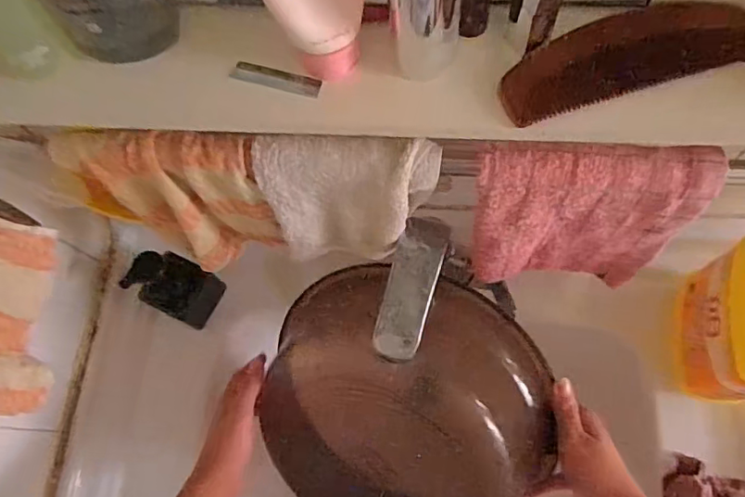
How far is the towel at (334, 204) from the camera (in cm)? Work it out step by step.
Endpoints: (252, 166), (441, 166)
Actual span ≈ 15.7 cm
Span in pixels = 441 - 252 = 189 px
Focal length ≈ 560 px
Depth = focal length × actual span / span in pixels = 560 × 15.7 / 189 = 46.5 cm
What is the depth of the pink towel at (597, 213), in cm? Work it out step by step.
Endpoints: (477, 176), (725, 182)
Actual span ≈ 21.2 cm
Span in pixels = √((725 - 477)² + (182 - 176)²) = 248 px
Depth = focal length × actual span / span in pixels = 560 × 21.2 / 248 = 47.9 cm
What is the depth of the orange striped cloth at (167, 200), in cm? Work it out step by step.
Endpoints: (48, 139), (283, 241)
Actual span ≈ 22.5 cm
Span in pixels = √((283 - 48)² + (241 - 139)²) = 256 px
Depth = focal length × actual span / span in pixels = 560 × 22.5 / 256 = 49.2 cm
